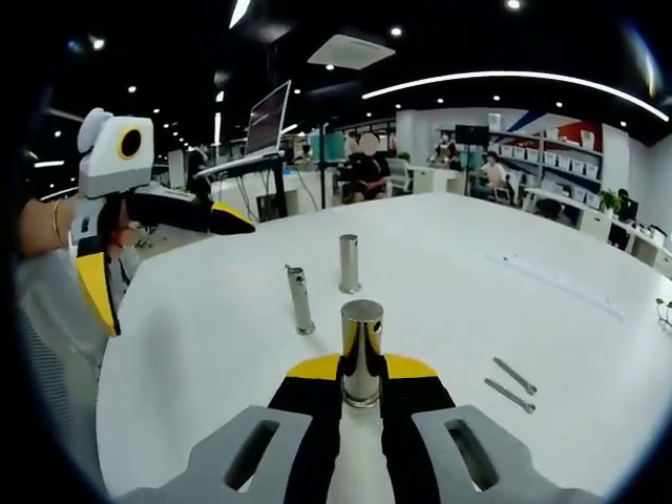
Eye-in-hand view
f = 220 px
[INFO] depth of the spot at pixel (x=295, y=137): 4.002 m.
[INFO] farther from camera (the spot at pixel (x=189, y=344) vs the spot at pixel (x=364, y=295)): The spot at pixel (x=364, y=295).
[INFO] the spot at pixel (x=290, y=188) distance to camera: 1.961 m.
